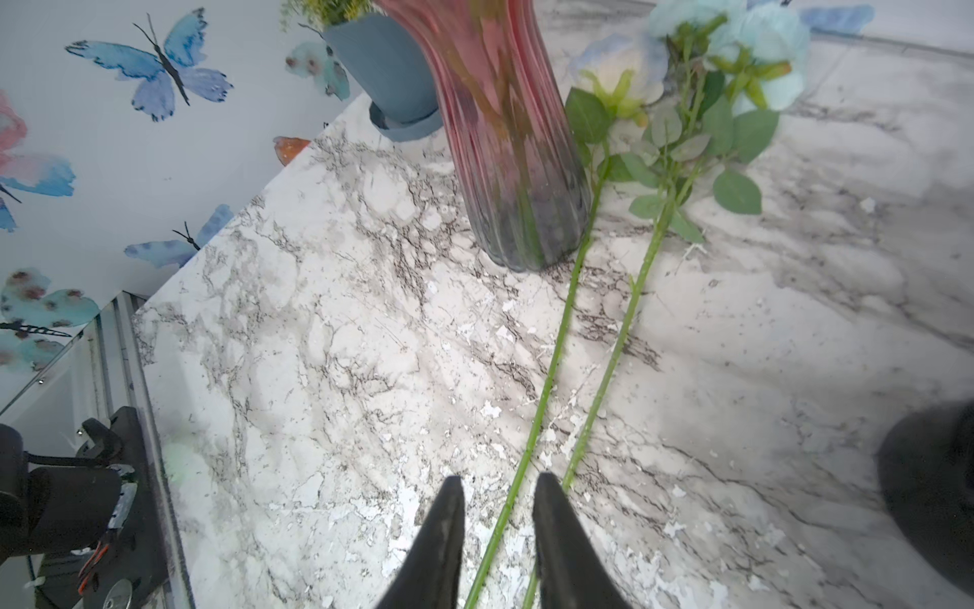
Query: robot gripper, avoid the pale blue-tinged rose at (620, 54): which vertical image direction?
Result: down
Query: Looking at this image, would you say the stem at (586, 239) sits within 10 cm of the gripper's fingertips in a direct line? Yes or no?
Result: no
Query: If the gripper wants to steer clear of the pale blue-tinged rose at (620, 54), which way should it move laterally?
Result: left
